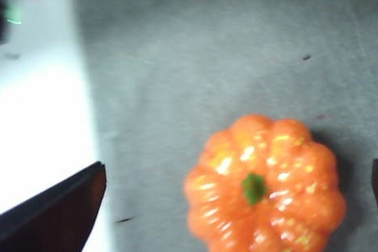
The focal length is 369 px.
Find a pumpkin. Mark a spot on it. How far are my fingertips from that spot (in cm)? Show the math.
Where the fingertips would meet: pixel (241, 172), depth ≈ 12.3 cm
Pumpkin: pixel (263, 196), depth ≈ 18.1 cm
Forward = object depth - fingertip depth = 18.1 - 12.3 = 5.8 cm
Right of the fingertips ≈ 1.1 cm
Down from the fingertips ≈ 2.6 cm
Straight-line distance = √(forward² + right² + down²) = √(5.8² + 1.1² + 2.6²) = 6.5 cm
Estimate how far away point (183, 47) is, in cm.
27.0
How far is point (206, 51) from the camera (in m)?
0.266
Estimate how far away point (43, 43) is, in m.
0.292
